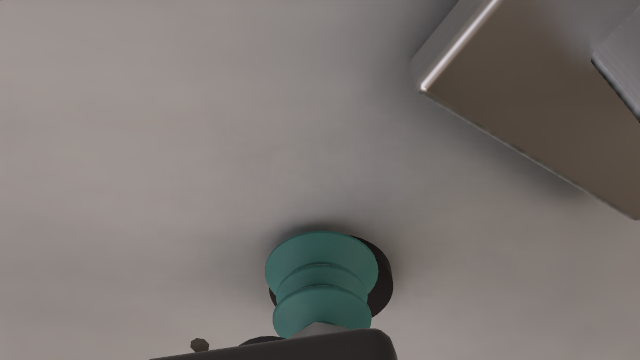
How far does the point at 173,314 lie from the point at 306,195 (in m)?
0.05

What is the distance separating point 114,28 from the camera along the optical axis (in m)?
0.10

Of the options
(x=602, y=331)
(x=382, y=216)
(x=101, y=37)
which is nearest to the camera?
(x=101, y=37)

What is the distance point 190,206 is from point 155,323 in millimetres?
41

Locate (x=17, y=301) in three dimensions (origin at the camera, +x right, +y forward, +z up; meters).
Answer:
(-0.072, 0.138, -0.029)

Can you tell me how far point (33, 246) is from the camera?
0.13m

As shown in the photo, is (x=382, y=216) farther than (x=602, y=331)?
No

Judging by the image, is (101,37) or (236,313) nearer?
(101,37)

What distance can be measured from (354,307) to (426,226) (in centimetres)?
2.5

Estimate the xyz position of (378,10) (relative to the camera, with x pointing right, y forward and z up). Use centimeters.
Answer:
(0.9, 9.5, 2.8)

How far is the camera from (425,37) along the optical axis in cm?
9.8

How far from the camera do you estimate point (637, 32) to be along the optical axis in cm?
8.3

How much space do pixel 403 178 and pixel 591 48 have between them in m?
0.04

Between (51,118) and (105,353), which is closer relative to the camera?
(51,118)

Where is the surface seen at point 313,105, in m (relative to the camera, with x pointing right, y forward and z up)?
(-0.001, 0.106, 0.014)

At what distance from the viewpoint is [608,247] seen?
13.0 centimetres

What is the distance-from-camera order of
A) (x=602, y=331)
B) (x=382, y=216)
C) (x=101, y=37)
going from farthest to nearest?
(x=602, y=331), (x=382, y=216), (x=101, y=37)

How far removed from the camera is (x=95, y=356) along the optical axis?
0.501 feet

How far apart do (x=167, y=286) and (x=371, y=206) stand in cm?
5.2

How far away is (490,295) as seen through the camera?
140 millimetres

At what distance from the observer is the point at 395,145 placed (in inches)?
4.40

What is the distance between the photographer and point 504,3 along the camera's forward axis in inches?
3.31

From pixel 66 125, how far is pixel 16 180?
19mm
